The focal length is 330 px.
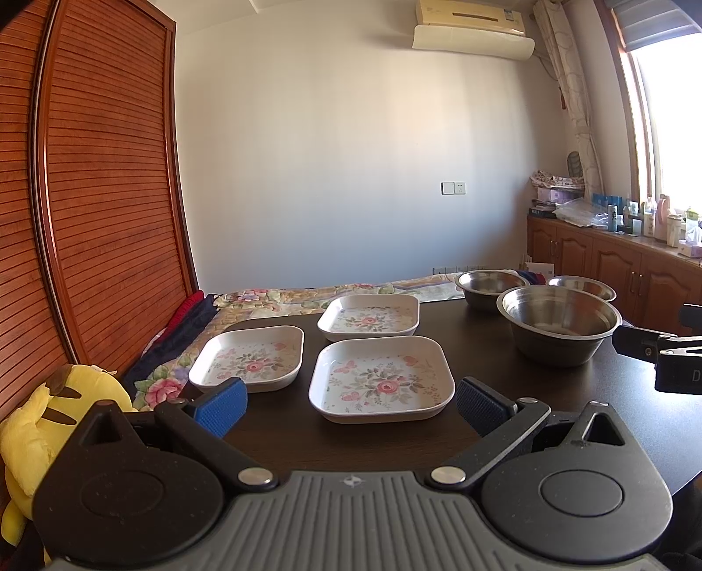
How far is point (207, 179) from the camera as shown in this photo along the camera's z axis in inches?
80.56

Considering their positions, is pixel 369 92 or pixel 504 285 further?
pixel 369 92

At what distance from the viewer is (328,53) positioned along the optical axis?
5.799ft

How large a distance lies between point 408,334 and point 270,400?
0.673 feet

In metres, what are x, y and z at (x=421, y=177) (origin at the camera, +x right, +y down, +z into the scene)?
(0.452, -0.864, 2.079)

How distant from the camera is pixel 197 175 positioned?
2.032 m

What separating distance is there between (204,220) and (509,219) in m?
2.234

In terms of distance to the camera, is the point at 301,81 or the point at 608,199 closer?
the point at 608,199

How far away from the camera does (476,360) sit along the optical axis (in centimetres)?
38.4

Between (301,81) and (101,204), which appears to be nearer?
(101,204)

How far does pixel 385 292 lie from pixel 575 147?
6.368ft

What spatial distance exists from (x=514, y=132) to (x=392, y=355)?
7.598 ft

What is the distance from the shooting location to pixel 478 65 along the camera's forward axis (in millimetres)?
1778

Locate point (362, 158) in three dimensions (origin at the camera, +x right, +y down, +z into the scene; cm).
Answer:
(5.1, -97.5, 203.5)

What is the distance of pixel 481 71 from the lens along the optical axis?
5.887 ft

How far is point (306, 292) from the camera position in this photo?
1.552m

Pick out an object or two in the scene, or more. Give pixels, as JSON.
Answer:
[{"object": "dark table", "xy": [548, 395]}]

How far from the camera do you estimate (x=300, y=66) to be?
1799 millimetres
